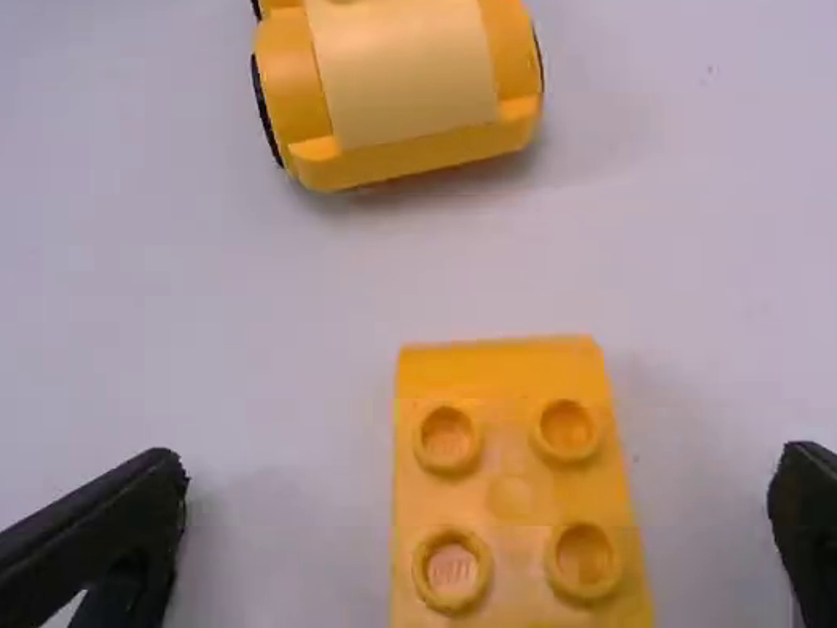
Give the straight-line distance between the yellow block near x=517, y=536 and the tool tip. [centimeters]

1.8 centimeters

